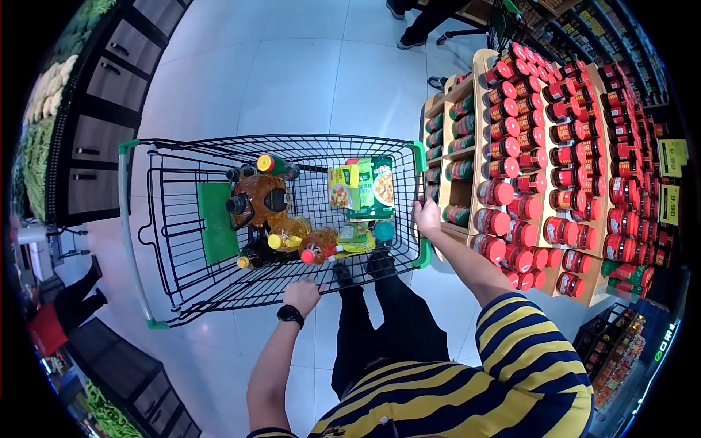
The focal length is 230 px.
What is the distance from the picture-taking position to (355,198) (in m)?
0.74

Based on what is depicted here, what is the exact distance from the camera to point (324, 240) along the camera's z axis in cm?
70.2

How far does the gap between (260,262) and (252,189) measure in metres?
0.24

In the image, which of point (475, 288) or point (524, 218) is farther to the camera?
point (524, 218)

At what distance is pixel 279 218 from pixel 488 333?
2.393ft

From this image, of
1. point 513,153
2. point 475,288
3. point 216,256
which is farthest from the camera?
point 216,256

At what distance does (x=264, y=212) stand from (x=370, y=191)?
0.35m

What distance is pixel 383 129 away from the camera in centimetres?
123.8

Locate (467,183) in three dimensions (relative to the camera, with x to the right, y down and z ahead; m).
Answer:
(0.492, -0.143, 0.868)

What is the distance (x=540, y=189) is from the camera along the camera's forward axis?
0.51m

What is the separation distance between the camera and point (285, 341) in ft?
1.33

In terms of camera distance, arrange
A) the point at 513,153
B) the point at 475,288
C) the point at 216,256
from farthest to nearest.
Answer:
the point at 216,256, the point at 513,153, the point at 475,288

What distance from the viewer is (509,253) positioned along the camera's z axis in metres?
0.60

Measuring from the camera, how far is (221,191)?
0.65m

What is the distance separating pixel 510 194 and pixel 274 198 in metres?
0.76

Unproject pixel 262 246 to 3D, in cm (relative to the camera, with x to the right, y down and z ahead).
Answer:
(-30.0, 9.9, 70.4)

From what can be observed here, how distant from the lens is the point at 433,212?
0.56 m

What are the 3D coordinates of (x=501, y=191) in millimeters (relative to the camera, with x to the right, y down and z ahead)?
(448, -75, 569)

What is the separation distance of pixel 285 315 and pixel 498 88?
0.92 m

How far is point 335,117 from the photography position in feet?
4.04

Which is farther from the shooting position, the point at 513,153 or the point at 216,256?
the point at 216,256

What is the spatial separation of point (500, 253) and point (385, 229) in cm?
40.9
